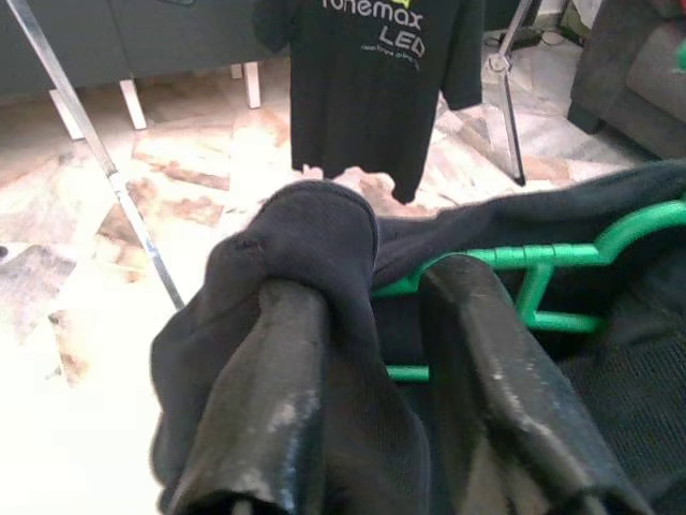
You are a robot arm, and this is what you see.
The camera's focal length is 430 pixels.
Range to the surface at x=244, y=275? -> 0.090 m
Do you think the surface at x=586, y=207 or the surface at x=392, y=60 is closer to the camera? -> The surface at x=586, y=207
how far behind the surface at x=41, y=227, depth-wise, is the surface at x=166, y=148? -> 0.226 m
